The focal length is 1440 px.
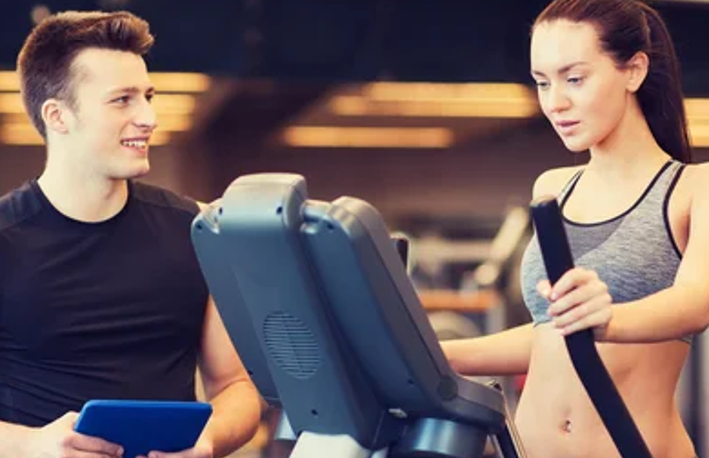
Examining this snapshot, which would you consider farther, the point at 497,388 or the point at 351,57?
the point at 351,57

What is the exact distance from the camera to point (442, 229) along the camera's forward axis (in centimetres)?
1375

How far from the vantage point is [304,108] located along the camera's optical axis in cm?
1153

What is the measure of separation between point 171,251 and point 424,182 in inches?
465

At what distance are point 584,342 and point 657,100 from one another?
516mm

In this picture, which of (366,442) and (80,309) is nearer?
(366,442)

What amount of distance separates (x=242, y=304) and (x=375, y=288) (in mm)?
226

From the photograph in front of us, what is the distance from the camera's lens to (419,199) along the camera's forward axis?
1407 centimetres

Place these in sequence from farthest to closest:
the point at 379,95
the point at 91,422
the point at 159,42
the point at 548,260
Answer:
the point at 379,95 → the point at 159,42 → the point at 91,422 → the point at 548,260

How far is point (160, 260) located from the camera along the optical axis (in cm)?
236

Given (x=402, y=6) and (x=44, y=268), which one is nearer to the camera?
(x=44, y=268)

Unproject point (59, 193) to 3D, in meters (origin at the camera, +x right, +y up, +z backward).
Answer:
(-0.49, 0.06, -2.36)

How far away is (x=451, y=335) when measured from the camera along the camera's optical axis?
195 inches

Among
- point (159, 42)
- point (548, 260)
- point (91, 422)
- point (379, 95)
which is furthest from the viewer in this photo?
point (379, 95)

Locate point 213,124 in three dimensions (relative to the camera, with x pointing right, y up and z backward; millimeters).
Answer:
(-1328, 986, -13536)

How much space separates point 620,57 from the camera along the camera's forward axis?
1973 mm

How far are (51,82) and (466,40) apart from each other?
534 cm

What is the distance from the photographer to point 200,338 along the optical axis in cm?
243

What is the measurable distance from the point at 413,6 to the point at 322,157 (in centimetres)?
641

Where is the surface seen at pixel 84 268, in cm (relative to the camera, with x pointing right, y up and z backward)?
(-44, -6, -231)

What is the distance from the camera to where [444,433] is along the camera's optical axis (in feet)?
6.03

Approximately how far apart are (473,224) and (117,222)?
38.4ft

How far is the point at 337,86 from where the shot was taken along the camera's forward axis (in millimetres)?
7486
